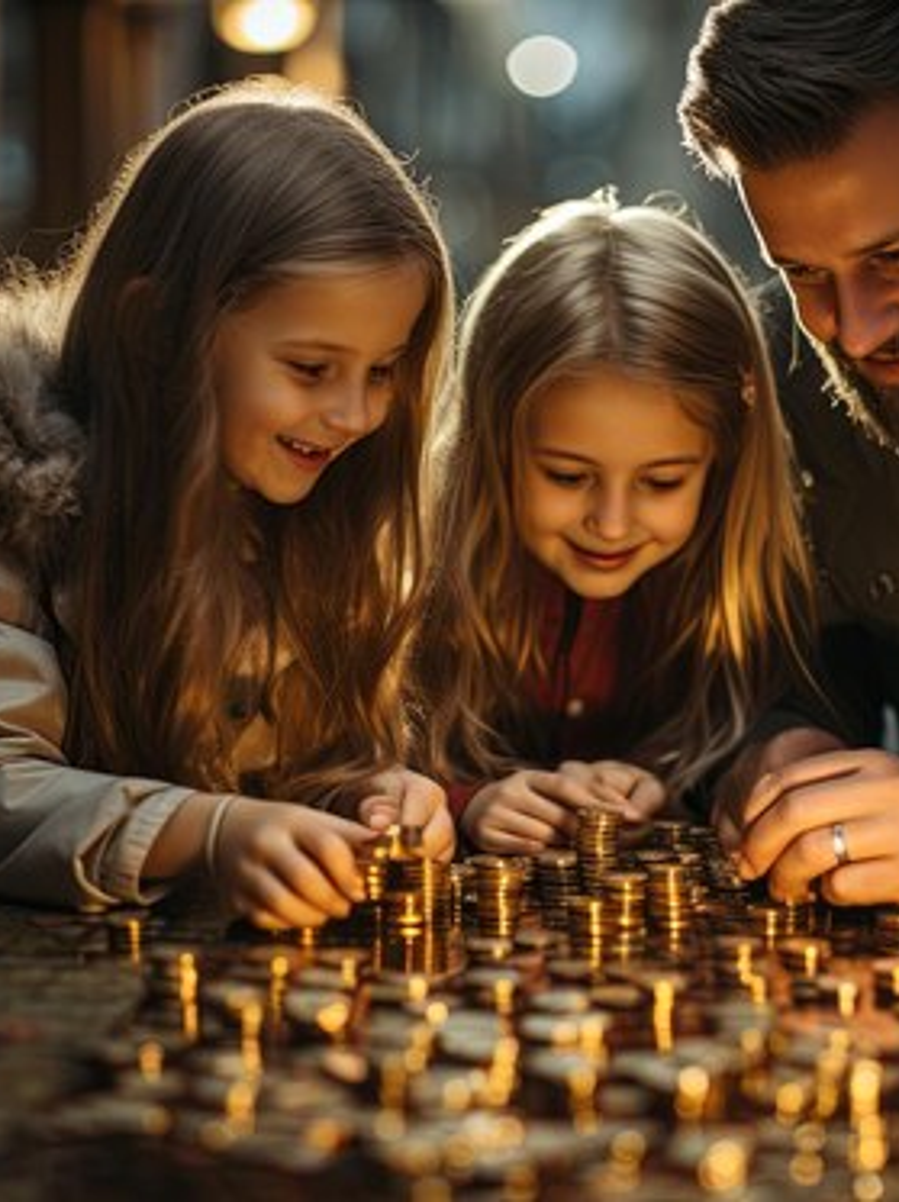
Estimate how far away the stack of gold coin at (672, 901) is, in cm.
258.2
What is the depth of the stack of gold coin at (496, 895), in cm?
259.0
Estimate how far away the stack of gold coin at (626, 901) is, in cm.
253.9
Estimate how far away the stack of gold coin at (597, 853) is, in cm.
295.5
